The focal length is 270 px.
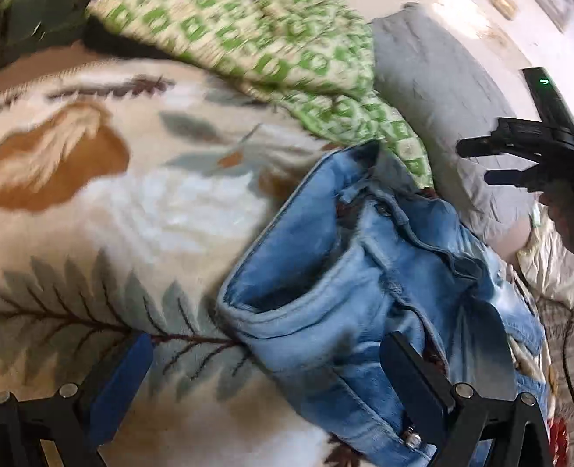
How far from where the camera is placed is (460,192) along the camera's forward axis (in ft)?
1.467

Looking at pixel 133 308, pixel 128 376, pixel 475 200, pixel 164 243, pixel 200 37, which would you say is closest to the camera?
pixel 128 376

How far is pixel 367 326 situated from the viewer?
0.129 metres

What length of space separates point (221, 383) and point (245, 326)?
3.0 centimetres

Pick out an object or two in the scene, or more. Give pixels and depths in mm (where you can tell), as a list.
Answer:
- cream pillow (550,262)
- black cable (572,393)
- leaf-patterned blanket (90,226): 111 mm

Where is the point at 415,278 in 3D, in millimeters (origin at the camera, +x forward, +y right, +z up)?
(192, 101, -33)

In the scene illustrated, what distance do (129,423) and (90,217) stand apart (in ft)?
0.336

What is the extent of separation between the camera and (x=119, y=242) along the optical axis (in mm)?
117

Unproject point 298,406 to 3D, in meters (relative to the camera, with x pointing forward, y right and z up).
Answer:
(0.108, 0.007, -0.081)

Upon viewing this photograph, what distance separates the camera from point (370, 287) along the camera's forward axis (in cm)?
14.4

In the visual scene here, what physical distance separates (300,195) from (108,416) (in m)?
0.151

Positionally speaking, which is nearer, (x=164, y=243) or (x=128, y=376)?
(x=128, y=376)

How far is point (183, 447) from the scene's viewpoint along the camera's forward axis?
7.7cm

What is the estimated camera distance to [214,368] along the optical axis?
0.106m

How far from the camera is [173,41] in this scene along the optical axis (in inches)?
10.98

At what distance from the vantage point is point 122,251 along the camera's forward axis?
0.115m

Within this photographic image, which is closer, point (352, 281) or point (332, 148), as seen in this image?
point (352, 281)

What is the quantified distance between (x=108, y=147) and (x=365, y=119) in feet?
1.216
